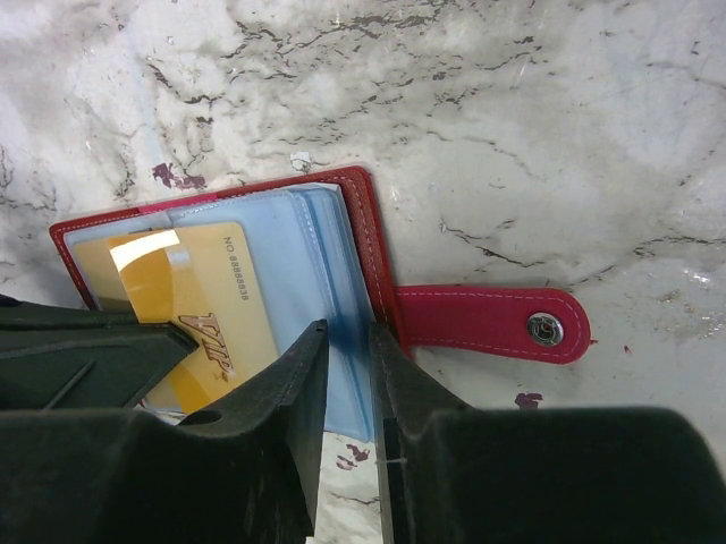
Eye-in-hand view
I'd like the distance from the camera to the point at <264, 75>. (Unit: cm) approx. 13.3 cm
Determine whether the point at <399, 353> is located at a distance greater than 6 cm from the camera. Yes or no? yes
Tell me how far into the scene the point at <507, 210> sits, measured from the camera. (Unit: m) approx. 0.120 m
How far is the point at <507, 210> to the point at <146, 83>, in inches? approx. 5.0 in
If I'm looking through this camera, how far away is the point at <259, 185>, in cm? approx. 15.1 cm
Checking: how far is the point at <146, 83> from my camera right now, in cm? approx. 15.2 cm
